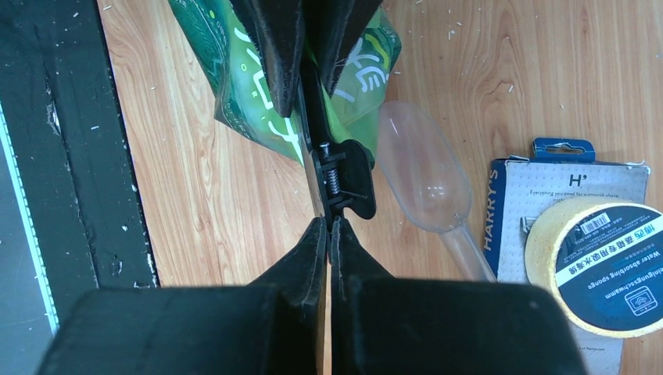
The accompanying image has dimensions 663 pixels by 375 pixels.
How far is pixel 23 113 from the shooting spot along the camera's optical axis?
335 millimetres

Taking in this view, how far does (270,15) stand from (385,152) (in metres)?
0.233

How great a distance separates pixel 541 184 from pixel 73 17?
460 millimetres

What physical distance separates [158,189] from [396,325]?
0.357 meters

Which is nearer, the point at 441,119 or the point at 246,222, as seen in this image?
the point at 441,119

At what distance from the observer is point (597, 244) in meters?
0.242

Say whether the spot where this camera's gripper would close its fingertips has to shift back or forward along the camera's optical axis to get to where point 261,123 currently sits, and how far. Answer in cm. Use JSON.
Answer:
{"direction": "forward", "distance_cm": 3.2}

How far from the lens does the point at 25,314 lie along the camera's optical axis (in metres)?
0.362

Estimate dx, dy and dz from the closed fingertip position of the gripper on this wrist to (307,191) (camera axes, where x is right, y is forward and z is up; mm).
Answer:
(-14, 181, 12)

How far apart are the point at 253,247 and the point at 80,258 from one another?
18.7 centimetres

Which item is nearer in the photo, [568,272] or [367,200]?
[367,200]

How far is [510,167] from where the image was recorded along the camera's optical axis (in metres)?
0.282

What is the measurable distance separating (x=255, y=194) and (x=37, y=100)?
0.239 metres

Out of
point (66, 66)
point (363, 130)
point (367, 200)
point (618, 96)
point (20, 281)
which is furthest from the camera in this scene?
point (20, 281)

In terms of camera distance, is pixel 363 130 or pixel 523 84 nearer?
pixel 363 130

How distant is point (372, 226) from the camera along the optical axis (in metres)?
0.330

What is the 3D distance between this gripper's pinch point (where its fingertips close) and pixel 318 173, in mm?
27

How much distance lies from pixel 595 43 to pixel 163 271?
1.535 feet

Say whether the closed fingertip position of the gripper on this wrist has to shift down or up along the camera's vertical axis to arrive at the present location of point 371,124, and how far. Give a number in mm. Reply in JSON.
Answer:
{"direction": "up", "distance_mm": 51}

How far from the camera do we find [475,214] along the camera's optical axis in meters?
0.321

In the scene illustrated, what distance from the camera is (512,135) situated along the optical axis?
31.0 cm

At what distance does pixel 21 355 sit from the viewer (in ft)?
1.209

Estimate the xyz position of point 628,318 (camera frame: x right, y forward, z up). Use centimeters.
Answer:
(22.0, 24.4, -9.7)

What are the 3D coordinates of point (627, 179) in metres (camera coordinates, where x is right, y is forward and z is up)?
(0.247, 0.274, 0.005)

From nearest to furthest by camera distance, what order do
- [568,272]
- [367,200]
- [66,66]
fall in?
[367,200], [568,272], [66,66]

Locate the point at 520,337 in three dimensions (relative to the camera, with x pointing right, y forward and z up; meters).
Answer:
(0.018, 0.031, -0.014)

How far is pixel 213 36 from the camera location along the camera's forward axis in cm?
21.5
